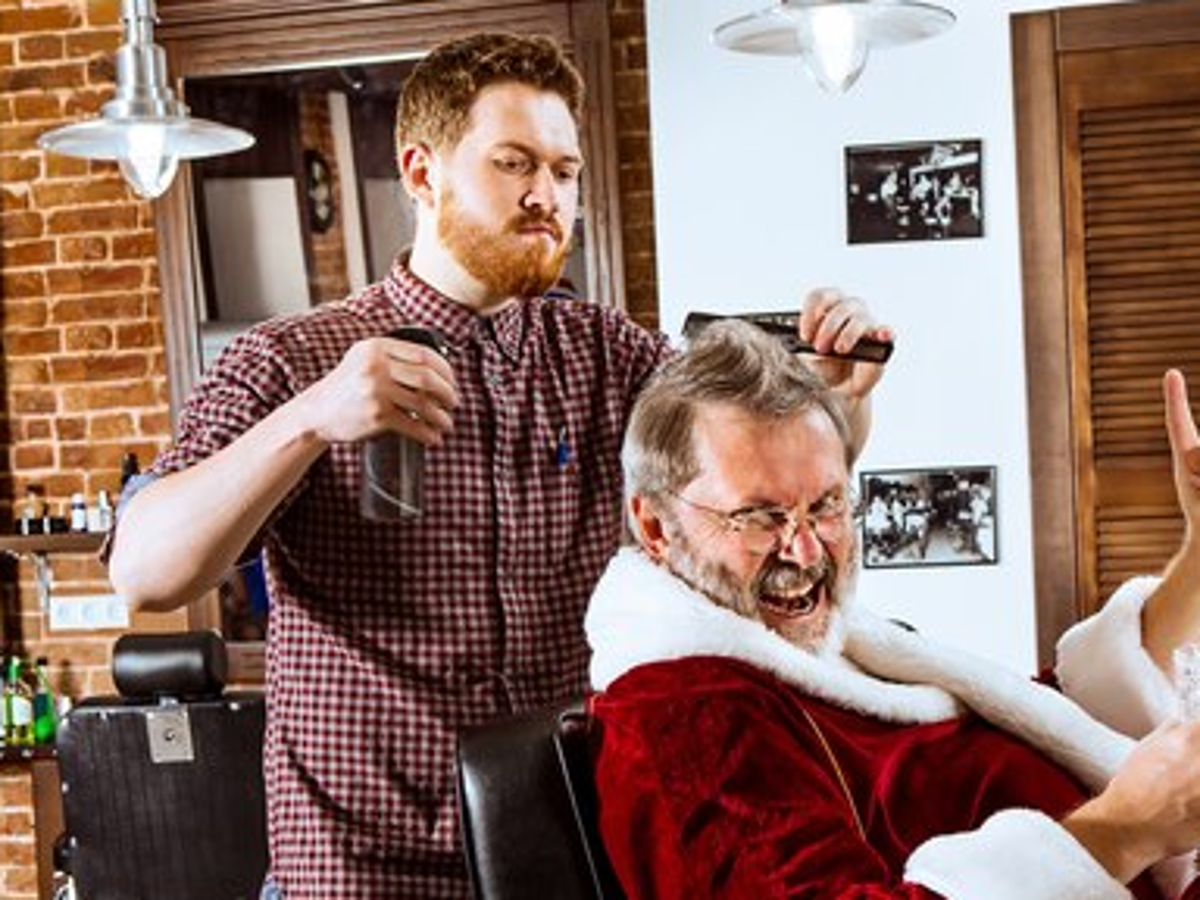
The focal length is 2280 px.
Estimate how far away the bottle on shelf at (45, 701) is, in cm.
549.6
